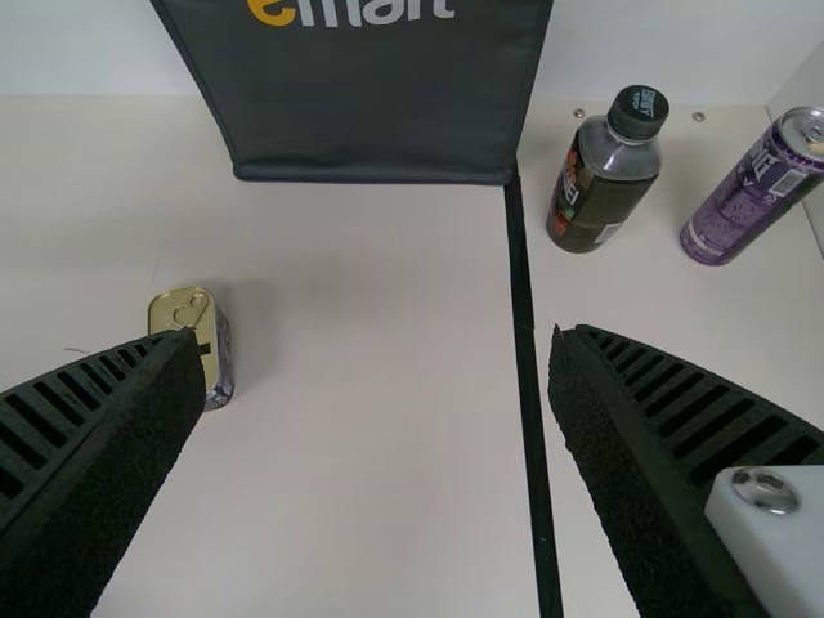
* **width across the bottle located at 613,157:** 7.2 centimetres.
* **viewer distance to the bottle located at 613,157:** 39.7 centimetres.
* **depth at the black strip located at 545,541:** 39.7 centimetres.
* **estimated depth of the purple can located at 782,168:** 38.7 centimetres.
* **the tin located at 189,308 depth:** 43.1 centimetres.
